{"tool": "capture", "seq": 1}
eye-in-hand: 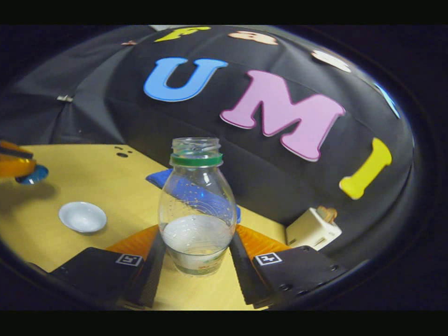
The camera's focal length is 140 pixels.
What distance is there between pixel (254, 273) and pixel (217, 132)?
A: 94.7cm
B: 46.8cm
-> B: 46.8cm
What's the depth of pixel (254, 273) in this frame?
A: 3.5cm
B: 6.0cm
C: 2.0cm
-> B: 6.0cm
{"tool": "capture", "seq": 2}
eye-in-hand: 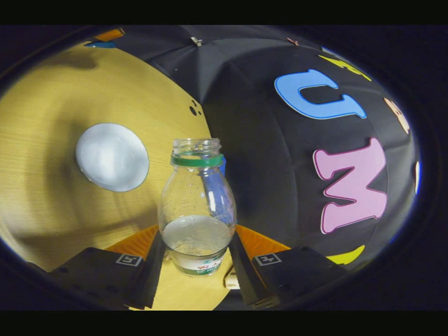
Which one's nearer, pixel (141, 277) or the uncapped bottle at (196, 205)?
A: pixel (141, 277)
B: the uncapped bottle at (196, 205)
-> A: pixel (141, 277)
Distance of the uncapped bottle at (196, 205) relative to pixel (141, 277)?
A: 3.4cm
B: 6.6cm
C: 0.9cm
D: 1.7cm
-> B: 6.6cm
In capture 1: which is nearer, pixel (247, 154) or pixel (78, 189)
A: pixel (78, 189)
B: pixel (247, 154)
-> A: pixel (78, 189)
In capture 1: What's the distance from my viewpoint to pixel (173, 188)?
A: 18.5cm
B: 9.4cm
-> B: 9.4cm
